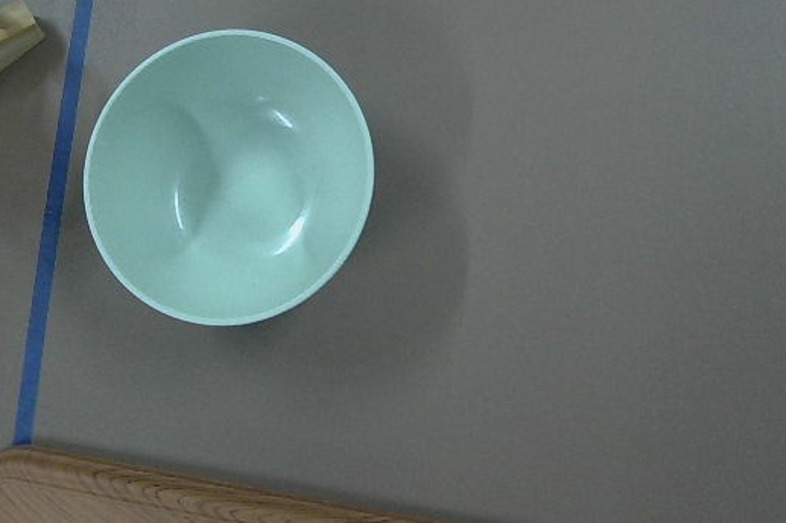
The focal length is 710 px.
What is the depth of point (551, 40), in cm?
36.4
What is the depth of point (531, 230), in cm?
35.1
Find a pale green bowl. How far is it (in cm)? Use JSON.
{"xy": [228, 164], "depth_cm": 37.1}
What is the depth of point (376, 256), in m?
0.36
